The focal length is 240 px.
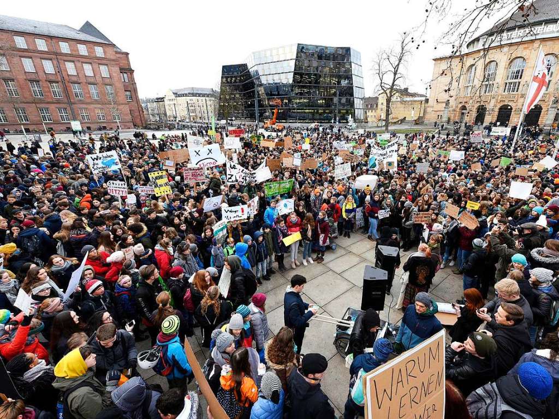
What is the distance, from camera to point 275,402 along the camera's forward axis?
2.41 m

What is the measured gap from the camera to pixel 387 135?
22.0m

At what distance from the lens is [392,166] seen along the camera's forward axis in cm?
1398

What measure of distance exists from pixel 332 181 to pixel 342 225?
3.79m

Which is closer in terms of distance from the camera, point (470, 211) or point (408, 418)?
point (408, 418)

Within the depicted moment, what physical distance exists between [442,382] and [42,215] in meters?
9.73

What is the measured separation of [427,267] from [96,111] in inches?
2421

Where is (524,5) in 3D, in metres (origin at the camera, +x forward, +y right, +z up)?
(2.76, 2.78, 2.32)

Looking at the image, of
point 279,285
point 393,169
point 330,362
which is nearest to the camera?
point 330,362

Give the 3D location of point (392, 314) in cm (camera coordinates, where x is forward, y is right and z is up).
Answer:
(547, 253, -237)

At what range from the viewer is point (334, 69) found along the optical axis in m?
65.2

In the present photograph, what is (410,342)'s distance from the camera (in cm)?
360

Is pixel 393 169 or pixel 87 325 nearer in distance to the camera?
pixel 87 325

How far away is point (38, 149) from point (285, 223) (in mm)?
26566

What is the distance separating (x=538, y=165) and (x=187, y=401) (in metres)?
16.9

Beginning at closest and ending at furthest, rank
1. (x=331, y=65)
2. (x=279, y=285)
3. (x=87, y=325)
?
(x=87, y=325) < (x=279, y=285) < (x=331, y=65)

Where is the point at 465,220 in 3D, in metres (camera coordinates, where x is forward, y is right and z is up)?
(6.23, 4.77, -0.29)

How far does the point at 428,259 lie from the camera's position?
4.90 meters

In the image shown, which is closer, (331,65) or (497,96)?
(497,96)

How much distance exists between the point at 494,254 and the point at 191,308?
6.21 meters

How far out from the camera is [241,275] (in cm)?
463

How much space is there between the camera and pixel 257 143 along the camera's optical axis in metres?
27.2

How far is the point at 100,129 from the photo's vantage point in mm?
47312
